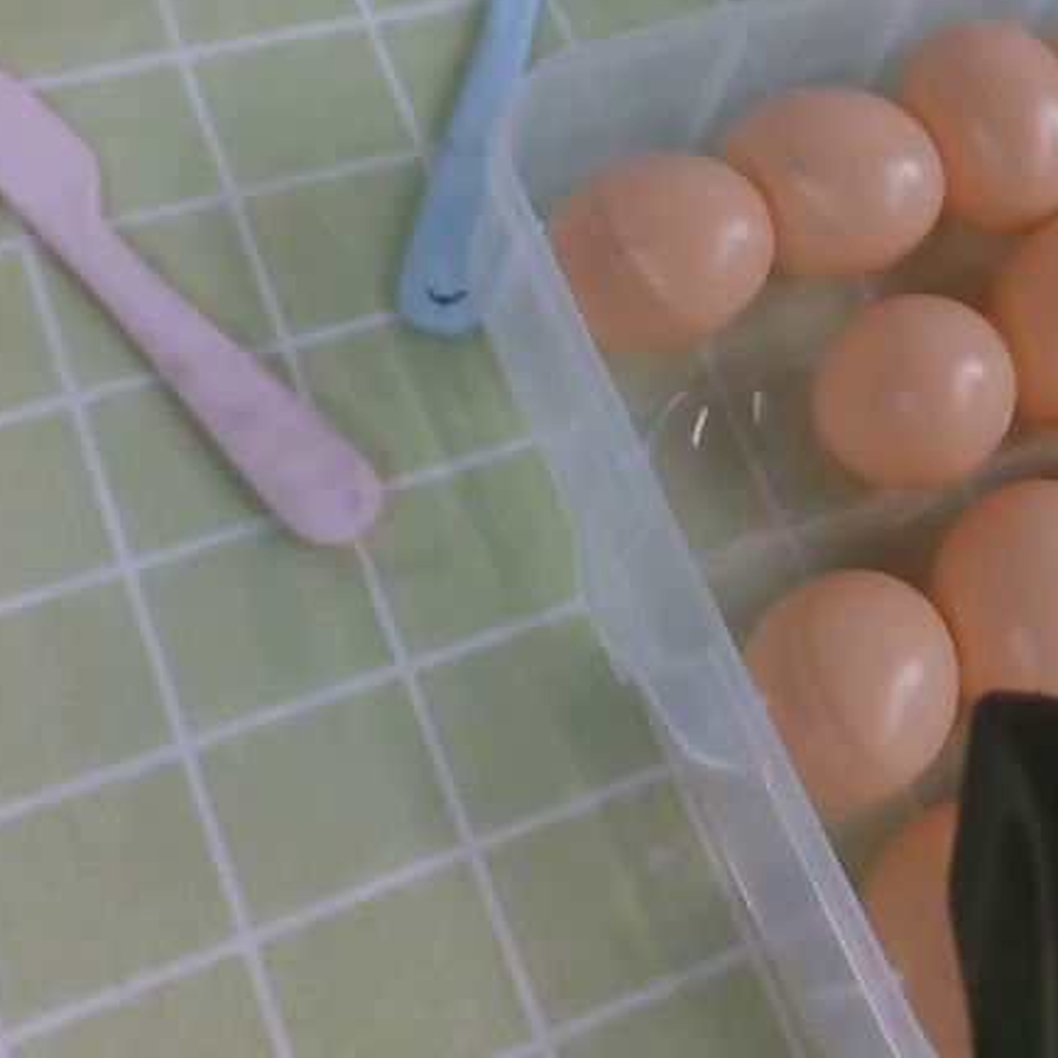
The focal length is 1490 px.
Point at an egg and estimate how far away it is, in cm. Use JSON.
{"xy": [660, 243], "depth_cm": 31.4}
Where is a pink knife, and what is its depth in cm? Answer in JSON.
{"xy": [28, 153], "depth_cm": 34.4}
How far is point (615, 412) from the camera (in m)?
0.277
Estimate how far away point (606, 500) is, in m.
0.298
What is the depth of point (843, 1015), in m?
0.276
